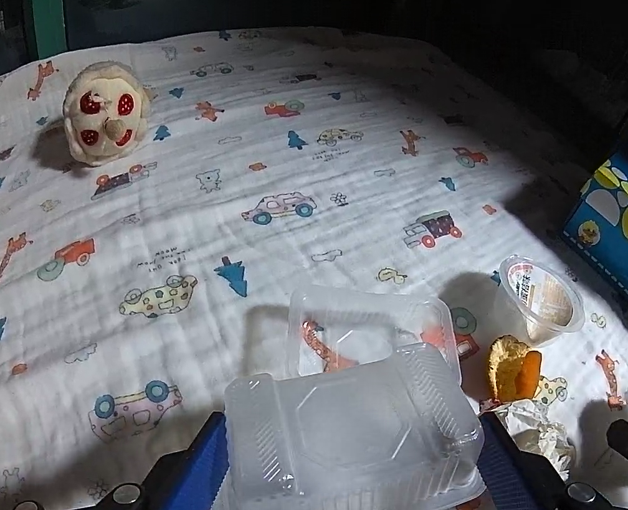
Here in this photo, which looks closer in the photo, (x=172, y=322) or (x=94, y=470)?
(x=94, y=470)

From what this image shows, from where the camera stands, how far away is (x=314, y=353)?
0.684 ft

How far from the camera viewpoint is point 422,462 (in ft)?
0.304

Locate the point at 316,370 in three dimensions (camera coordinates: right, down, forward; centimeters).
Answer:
(0.1, 6.2, 20.1)

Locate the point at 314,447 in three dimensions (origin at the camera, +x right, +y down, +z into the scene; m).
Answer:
(0.000, 0.054, 0.099)

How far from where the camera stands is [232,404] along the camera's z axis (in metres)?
0.111

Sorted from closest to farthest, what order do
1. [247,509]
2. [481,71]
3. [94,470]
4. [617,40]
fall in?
[247,509] < [94,470] < [617,40] < [481,71]

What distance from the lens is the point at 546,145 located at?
0.452 m

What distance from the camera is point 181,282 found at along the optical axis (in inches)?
9.03

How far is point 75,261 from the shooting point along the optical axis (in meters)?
0.229

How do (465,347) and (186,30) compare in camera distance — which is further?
(186,30)

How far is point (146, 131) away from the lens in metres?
0.311

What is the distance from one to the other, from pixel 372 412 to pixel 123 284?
0.183m

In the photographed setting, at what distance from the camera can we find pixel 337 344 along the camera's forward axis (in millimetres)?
214

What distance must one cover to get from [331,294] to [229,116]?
0.233 metres

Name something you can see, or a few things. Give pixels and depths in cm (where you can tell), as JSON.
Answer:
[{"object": "clear plastic clamshell box", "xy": [351, 454]}, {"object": "plush toy", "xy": [104, 116], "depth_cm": 25.9}, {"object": "printed cloth", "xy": [226, 218], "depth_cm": 27.0}]

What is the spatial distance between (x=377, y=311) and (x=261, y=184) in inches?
5.50

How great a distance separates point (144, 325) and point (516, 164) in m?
0.406
